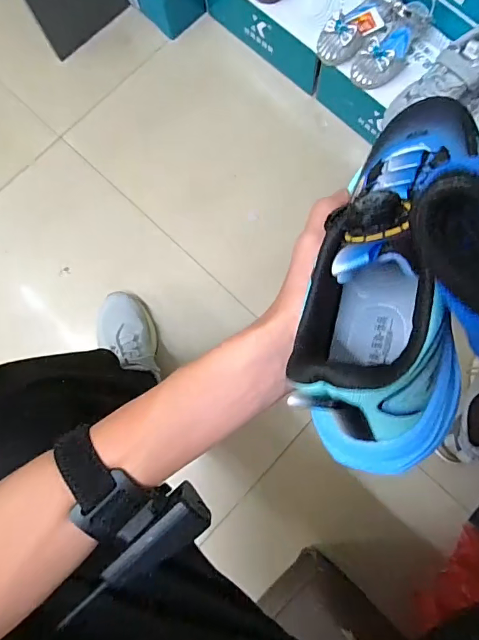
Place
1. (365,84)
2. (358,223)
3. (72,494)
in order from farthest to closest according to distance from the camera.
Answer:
(365,84) > (72,494) > (358,223)

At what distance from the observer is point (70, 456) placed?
0.835 ft

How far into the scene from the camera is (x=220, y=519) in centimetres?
81.4

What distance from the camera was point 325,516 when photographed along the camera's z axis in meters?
0.827

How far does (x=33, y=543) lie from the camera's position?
0.237 meters

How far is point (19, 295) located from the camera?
0.902 m

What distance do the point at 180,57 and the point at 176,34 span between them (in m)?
0.045

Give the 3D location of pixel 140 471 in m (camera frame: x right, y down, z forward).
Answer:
(-0.057, 0.088, 0.252)

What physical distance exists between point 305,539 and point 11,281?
781 millimetres

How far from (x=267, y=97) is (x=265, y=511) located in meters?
0.899

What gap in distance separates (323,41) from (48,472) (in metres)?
0.890

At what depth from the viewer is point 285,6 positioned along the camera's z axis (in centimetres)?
87.3

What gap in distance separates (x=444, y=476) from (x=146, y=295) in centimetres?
68.2

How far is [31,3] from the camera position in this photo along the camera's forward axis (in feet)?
2.758

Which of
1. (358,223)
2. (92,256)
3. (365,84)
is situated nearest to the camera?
(358,223)

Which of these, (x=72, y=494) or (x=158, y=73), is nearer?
(x=72, y=494)

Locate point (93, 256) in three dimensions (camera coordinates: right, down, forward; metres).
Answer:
(-0.305, -0.133, 0.920)

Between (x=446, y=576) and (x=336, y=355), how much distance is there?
2.338ft

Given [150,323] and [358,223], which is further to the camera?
[150,323]

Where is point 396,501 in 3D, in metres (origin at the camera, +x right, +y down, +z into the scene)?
(0.304, 0.349, 0.814)

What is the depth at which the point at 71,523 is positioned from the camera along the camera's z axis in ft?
0.794

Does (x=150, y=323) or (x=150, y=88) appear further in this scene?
(x=150, y=88)

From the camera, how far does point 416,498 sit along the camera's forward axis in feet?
2.666
